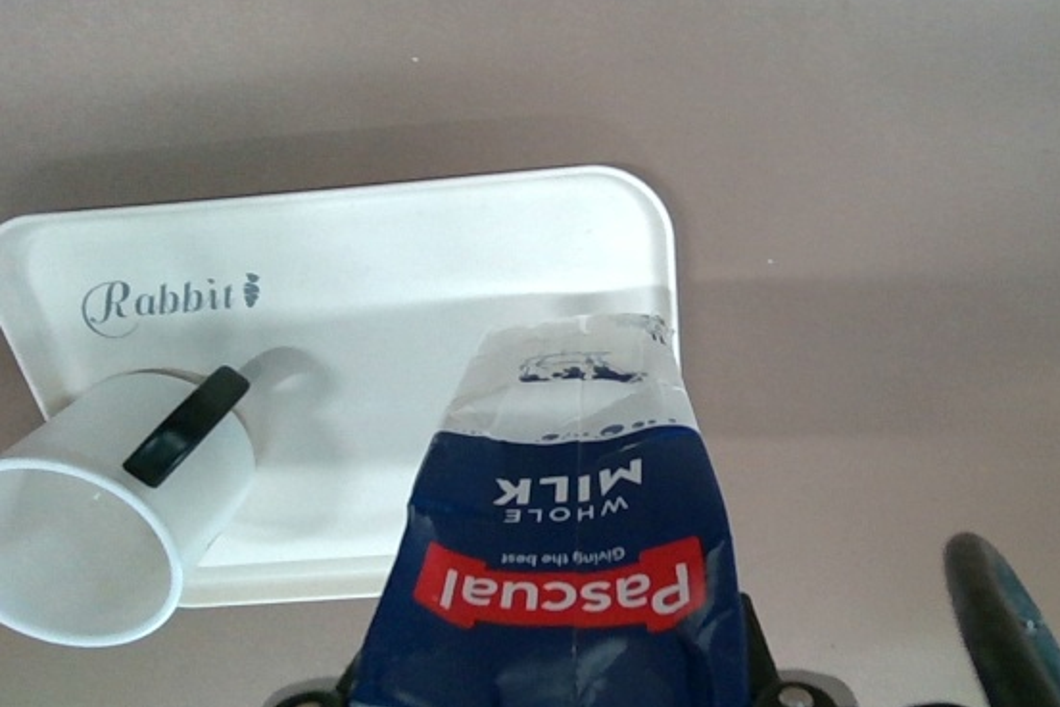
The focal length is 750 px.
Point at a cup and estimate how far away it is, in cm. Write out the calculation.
Position in the image: (73, 581)
Edge pixels: (127, 373), (127, 640)
Apparent size = 640 - 373 = 267 px
Actual size ≈ 11.9 cm
Depth = focal length · actual size / apparent size = 750 · 11.9 / 267 = 33.4 cm
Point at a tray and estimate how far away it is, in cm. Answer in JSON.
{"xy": [352, 298], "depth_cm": 34.1}
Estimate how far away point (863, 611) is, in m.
0.432
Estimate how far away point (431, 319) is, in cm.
34.6
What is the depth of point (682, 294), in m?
0.346
